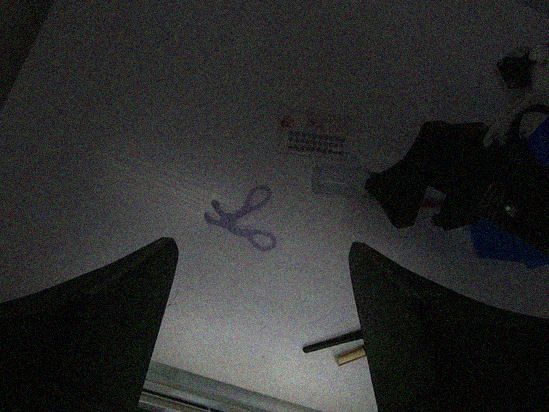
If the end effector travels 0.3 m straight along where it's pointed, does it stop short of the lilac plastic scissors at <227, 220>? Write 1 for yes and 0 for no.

0

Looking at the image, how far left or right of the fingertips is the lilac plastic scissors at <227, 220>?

Left by 0.055 m.

